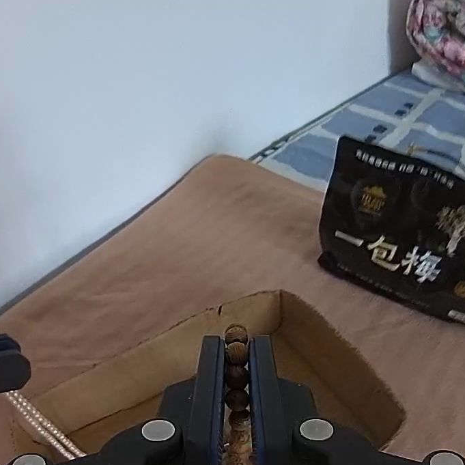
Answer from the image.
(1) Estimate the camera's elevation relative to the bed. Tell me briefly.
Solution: The camera is at 32.7 cm.
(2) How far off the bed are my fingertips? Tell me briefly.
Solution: I'd estimate 21.5 cm.
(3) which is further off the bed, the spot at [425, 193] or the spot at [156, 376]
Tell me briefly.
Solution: The spot at [425, 193] is higher.
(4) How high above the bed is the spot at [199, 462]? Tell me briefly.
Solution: It's 24.7 cm up.
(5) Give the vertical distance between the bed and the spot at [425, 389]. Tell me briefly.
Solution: Its height is 0.0 cm.
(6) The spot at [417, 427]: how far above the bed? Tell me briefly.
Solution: It's 0.0 cm up.
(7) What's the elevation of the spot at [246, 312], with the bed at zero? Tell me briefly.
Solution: It's 4.3 cm up.
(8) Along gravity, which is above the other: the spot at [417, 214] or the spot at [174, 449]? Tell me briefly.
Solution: The spot at [174, 449] is higher.
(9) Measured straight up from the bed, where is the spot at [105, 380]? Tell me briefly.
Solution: It's 4.0 cm up.
